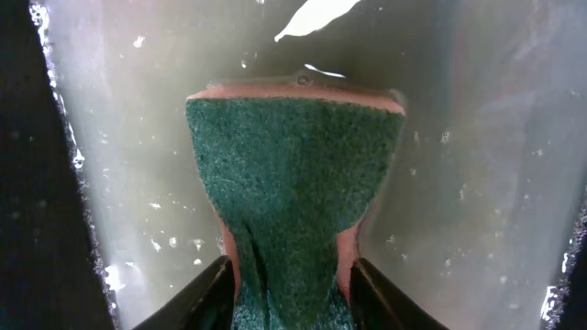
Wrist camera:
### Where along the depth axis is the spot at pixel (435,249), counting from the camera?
Approximately 4.2 inches.

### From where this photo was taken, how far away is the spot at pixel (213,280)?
The camera is 3.0 inches from the spot at pixel (213,280).

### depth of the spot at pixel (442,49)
Approximately 3.4 inches.

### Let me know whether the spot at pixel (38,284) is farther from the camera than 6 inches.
no

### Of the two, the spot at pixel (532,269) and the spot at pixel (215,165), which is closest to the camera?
The spot at pixel (215,165) is nearer the lens.

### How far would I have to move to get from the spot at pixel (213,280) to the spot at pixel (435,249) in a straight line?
Looks like 3.1 inches.

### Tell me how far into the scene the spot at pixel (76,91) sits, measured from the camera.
Somewhere near 3.8 inches.

